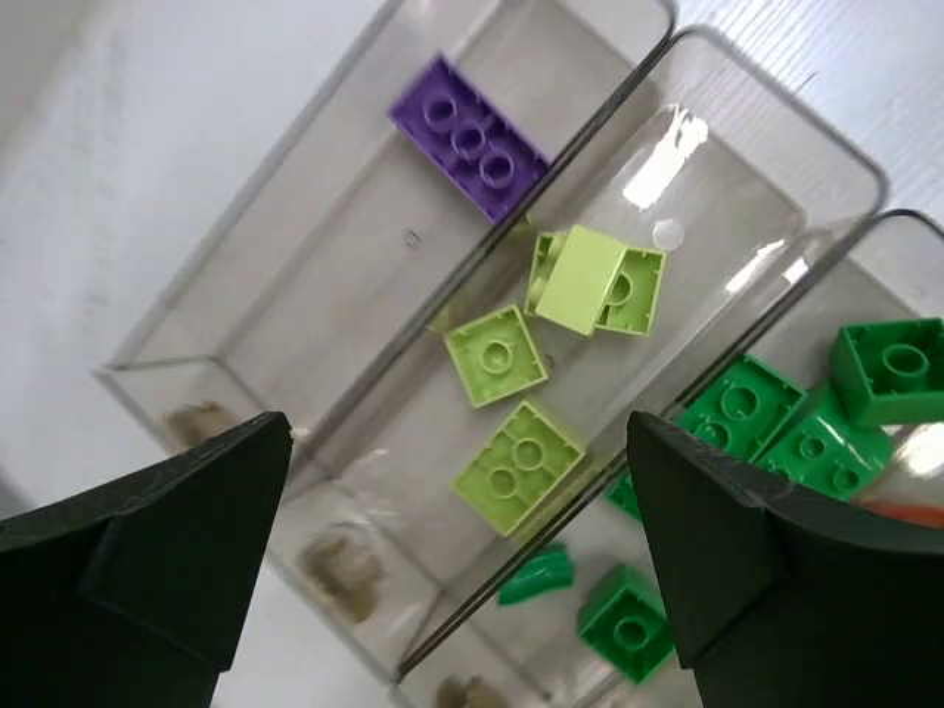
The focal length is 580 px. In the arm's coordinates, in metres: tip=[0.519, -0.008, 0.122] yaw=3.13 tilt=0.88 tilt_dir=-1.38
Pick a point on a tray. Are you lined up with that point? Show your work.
Tray: at (683, 168)
Spot straight below the gripper: (507, 396)
Gap right in the image ≈ 0.067 m
Gap up in the image ≈ 0.089 m
Image right, in the arm's axes = (cos(yaw), sin(yaw)) = (cos(3.13), sin(3.13)) = (-1.000, 0.012)
Image up, in the arm's axes = (-sin(yaw), cos(yaw)) = (-0.012, -1.000)
Move = gap right · image right + gap up · image up = 0.067 · (-1.000, 0.012) + 0.089 · (-0.012, -1.000) = (-0.068, -0.088) m
Target = tip + move = (0.519, -0.008) + (-0.068, -0.088) = (0.451, -0.096) m
Length of the move = √((-0.068)² + (-0.088)²) = 0.111 m
Lined up (within 0.02 m)? 0.111 ≥ 0.02, so no
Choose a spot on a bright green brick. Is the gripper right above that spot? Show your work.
Bright green brick: at (584, 272)
Spot straight below the gripper: (507, 396)
Gap right in the image ≈ 0.031 m
Gap up in the image ≈ 0.043 m
Image right, in the arm's axes = (cos(yaw), sin(yaw)) = (cos(3.13), sin(3.13)) = (-1.000, 0.012)
Image up, in the arm's axes = (-sin(yaw), cos(yaw)) = (-0.012, -1.000)
Move = gap right · image right + gap up · image up = 0.031 · (-1.000, 0.012) + 0.043 · (-0.012, -1.000) = (-0.032, -0.043) m
Target = tip + move = (0.519, -0.008) + (-0.032, -0.043) = (0.487, -0.051) m
Length of the move = √((-0.032)² + (-0.043)²) = 0.054 m
Lined up (within 0.02 m)? 0.054 ≥ 0.02, so no
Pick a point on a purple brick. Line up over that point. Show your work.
Purple brick: at (444, 114)
Spot straight below the gripper: (507, 396)
Gap right in the image ≈ -0.023 m
Gap up in the image ≈ 0.110 m
Image right, in the arm's axes = (cos(yaw), sin(yaw)) = (cos(3.13), sin(3.13)) = (-1.000, 0.012)
Image up, in the arm's axes = (-sin(yaw), cos(yaw)) = (-0.012, -1.000)
Move = gap right · image right + gap up · image up = -0.023 · (-1.000, 0.012) + 0.110 · (-0.012, -1.000) = (0.022, -0.110) m
Target = tip + move = (0.519, -0.008) + (0.022, -0.110) = (0.541, -0.118) m
Length of the move = √(0.022² + (-0.110)²) = 0.112 m
Lined up before the move (within 0.02 m)? 0.112 ≥ 0.02, so no
